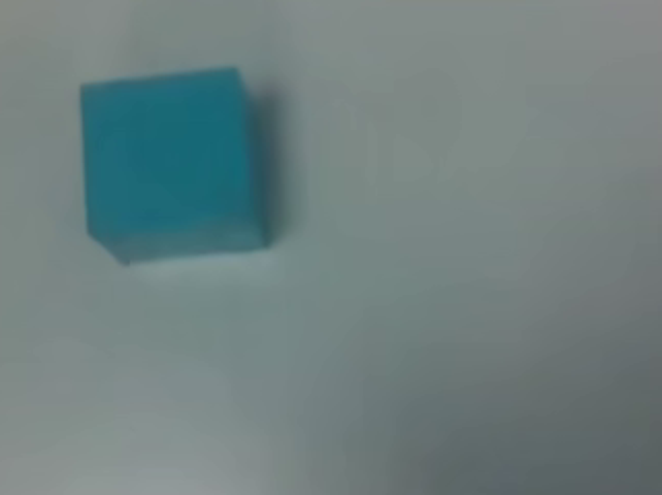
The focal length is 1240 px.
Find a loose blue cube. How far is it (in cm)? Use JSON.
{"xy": [170, 163], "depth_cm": 29.6}
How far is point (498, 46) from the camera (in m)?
0.34
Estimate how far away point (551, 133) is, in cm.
33.2
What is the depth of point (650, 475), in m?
0.31
